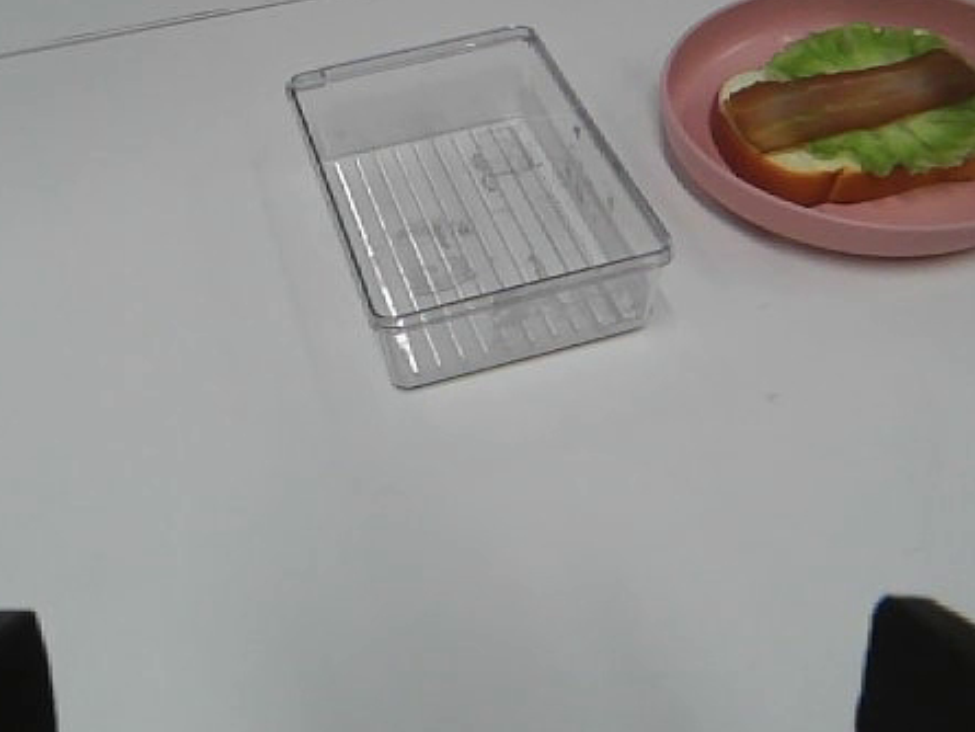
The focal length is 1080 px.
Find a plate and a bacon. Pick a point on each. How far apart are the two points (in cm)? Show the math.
Plate: at (947, 218), depth ~ 52.1 cm
Bacon: at (776, 115), depth ~ 54.1 cm
Gap across the image ~ 9.3 cm
Depth gap = 54.1 - 52.1 = 2.0 cm
Total distance = sqrt(gap across the image**2 + depth gap**2) = sqrt(9.3**2 + 2.0**2) = 9.5 cm
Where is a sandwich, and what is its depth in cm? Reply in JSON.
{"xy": [868, 112], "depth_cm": 53.9}
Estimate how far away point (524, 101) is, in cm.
58.8
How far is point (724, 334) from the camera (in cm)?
48.9
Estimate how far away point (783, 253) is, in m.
0.521
